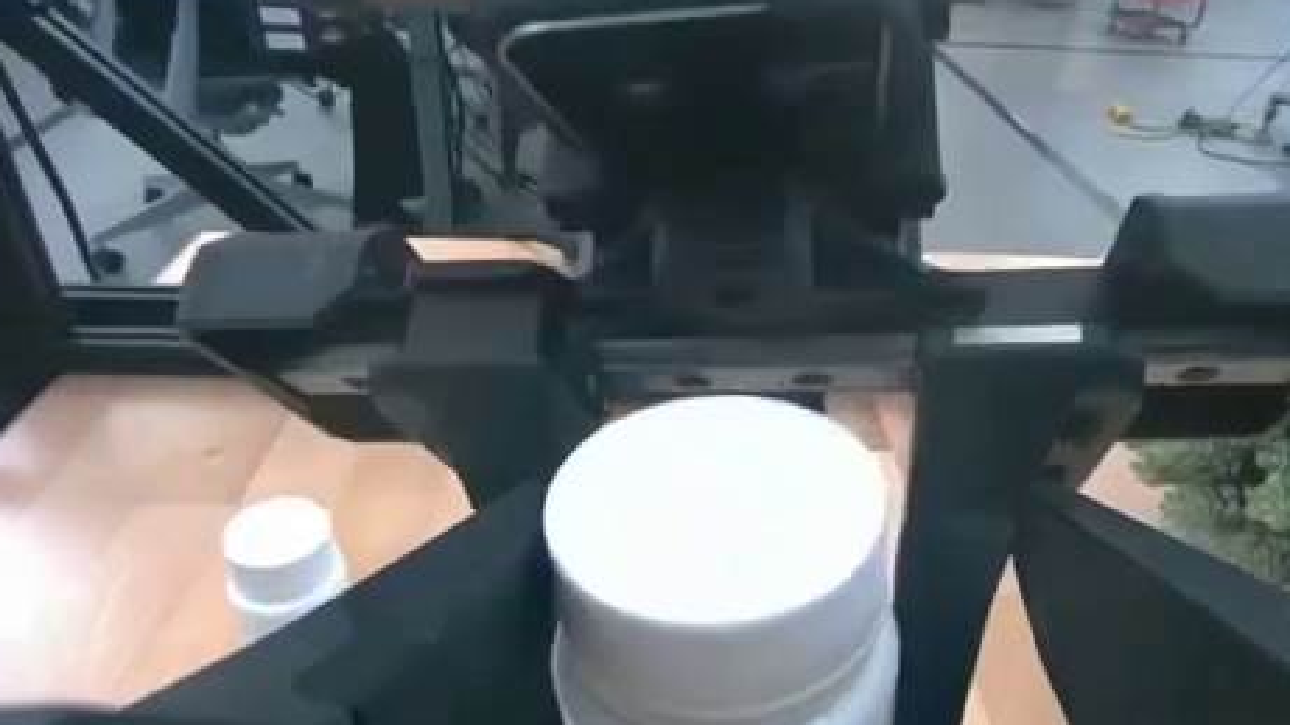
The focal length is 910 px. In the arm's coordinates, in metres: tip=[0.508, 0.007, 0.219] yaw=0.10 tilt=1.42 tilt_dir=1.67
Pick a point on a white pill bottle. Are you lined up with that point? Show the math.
White pill bottle: at (720, 502)
Where the gripper would land if lowered vertically: (800, 542)
Offset right in the picture ≈ -0.011 m
Offset up in the picture ≈ -0.011 m (measured in the arm's xy plane; from this camera angle, the point appears above the landing spot)
Picture right, in the arm's axes = (cos(yaw), sin(yaw)) = (cos(0.10), sin(0.10)) = (0.995, 0.100)
Picture up, in the arm's axes = (-sin(yaw), cos(yaw)) = (-0.100, 0.995)
Move = offset right * picture right + offset up * picture up = -0.011 * (0.995, 0.100) + (-0.011) * (-0.100, 0.995) = (-0.010, -0.012) m
New position = tip + move = (0.508, 0.007) + (-0.010, -0.012) = (0.498, -0.005) m
Distance to move = sqrt((-0.010)^2 + (-0.012)^2) = 0.016 m
Lined up (within 0.02 m)? 0.016 < 0.02, so yes
